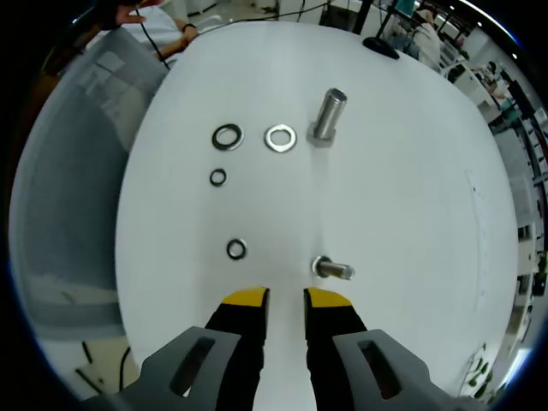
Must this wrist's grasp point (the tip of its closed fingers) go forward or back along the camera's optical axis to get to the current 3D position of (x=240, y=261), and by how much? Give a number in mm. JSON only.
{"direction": "forward", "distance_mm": 29}

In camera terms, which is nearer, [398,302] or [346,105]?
[398,302]

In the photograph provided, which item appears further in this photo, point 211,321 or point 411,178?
point 411,178

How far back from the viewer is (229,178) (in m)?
0.171

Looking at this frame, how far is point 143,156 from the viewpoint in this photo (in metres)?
0.172

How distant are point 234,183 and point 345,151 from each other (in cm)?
12.5

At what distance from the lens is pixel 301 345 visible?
0.138 meters

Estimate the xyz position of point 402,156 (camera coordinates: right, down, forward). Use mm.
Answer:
(162, -70, 194)

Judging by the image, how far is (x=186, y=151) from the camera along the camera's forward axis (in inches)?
6.92

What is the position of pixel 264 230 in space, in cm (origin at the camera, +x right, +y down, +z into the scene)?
(-1.5, 1.9, 16.2)

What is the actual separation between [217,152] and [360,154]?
0.160m

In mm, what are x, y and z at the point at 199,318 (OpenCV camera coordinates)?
(-78, 104, 138)

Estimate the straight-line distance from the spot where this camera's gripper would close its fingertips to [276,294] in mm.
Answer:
29

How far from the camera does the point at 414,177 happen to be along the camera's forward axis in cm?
18.9

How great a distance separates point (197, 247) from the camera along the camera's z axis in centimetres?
15.4

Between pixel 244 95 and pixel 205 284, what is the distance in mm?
224

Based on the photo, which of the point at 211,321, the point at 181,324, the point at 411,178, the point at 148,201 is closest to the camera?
the point at 211,321

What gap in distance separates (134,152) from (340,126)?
268mm

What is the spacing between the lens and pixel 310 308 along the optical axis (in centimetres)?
8.5

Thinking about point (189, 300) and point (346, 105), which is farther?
point (346, 105)

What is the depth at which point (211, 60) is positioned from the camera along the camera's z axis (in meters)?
0.220

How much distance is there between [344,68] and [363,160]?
195 mm

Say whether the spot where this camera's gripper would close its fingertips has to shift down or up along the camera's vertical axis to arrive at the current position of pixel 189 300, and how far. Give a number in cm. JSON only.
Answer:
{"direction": "down", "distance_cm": 2.6}

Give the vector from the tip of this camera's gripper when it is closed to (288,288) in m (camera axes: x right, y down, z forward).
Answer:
(0.003, 0.009, 0.026)

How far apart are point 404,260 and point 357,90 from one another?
0.248 meters

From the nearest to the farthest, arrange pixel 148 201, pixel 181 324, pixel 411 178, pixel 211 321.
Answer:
1. pixel 211 321
2. pixel 181 324
3. pixel 148 201
4. pixel 411 178

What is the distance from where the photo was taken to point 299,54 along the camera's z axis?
0.234 m
